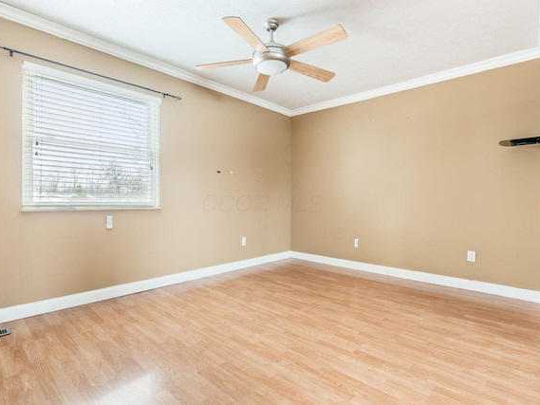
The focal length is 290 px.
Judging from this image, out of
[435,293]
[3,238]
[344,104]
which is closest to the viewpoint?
[3,238]

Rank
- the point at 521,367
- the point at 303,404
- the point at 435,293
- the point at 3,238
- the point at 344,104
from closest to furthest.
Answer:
the point at 303,404 < the point at 521,367 < the point at 3,238 < the point at 435,293 < the point at 344,104

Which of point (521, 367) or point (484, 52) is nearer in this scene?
point (521, 367)

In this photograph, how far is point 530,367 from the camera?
6.18ft

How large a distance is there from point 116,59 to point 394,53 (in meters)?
3.02

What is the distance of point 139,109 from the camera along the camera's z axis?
10.8 ft

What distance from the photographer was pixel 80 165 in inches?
112

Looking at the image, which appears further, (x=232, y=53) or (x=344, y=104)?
(x=344, y=104)

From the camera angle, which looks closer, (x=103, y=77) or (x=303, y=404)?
(x=303, y=404)

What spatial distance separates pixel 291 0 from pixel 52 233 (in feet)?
9.63

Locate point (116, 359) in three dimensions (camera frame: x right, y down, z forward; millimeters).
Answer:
(-1026, 1050, 1895)

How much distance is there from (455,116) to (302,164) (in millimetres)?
2340

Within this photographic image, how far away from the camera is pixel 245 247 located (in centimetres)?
454

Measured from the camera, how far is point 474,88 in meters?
3.48

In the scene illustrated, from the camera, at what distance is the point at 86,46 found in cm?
285

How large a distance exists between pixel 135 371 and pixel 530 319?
330cm

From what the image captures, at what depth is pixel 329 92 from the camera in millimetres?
4360

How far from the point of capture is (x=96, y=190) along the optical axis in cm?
295

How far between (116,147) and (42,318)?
1767 millimetres

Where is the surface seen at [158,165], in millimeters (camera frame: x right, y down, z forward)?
(-1343, -442, 3416)

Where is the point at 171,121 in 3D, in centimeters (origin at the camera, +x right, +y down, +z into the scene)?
(-122, -100, 353)

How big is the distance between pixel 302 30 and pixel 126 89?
6.48 feet

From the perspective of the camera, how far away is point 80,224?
2804 mm
